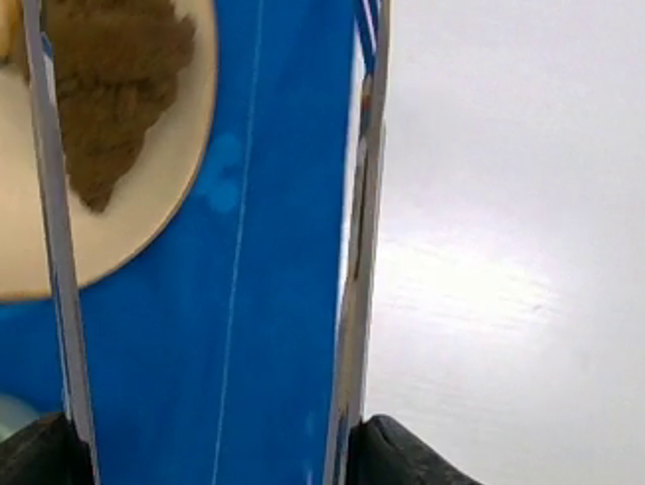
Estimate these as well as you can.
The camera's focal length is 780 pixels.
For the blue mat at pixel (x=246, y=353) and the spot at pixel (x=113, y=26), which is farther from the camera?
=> The blue mat
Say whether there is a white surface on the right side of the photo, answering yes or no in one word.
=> Yes
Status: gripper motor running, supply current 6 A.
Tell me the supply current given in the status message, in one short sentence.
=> The supply current is 6 A.
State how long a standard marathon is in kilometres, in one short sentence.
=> A standard marathon is about 42.2 kilometres long.
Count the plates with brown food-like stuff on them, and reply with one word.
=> One
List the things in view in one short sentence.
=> I can see a beige plate with a brown lump on it, a blue mat, a white surface, part of a pale round object, and the gripper's two metallic fingers.
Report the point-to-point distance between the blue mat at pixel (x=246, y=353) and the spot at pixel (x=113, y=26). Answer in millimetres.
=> 149 millimetres
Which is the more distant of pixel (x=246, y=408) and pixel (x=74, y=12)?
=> Pixel (x=246, y=408)
